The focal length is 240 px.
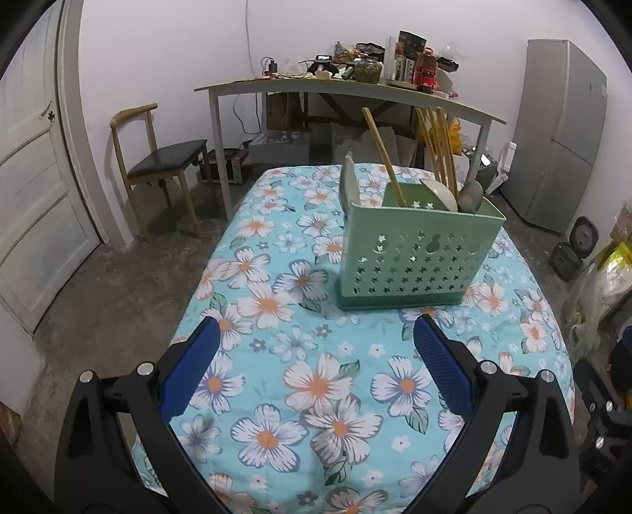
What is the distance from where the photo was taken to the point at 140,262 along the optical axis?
3.298ft

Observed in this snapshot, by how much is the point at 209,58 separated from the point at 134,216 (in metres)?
1.266

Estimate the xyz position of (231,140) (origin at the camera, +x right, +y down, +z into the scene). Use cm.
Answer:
(-71.1, -91.9, 178.1)

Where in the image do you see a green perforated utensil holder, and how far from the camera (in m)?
(415, 253), 0.242 m

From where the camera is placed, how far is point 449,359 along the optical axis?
76mm

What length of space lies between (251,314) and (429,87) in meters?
1.305

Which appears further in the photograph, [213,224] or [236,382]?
[213,224]

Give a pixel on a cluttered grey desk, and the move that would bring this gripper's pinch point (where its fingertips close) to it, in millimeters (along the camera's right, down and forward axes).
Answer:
[348,91], offset (107, -592, 579)

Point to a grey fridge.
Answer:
(560, 134)

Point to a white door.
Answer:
[35,185]

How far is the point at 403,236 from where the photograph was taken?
0.228 metres

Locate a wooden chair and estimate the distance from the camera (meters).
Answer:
(157,166), 0.883 meters

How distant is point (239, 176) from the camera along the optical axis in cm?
156.2

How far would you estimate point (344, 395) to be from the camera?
20.7 cm

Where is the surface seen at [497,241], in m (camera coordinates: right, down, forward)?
(0.364, -0.020, 0.394)

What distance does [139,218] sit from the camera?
3.383 ft

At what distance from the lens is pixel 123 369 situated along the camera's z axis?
0.604m

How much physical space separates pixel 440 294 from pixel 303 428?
0.232 metres

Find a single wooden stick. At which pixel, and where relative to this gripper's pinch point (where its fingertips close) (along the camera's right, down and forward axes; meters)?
(382, 153), offset (0.070, -0.140, 0.108)

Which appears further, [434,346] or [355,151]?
[355,151]

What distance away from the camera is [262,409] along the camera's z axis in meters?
0.194

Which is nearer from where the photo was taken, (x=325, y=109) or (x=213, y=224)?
(x=213, y=224)

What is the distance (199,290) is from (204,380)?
136 mm
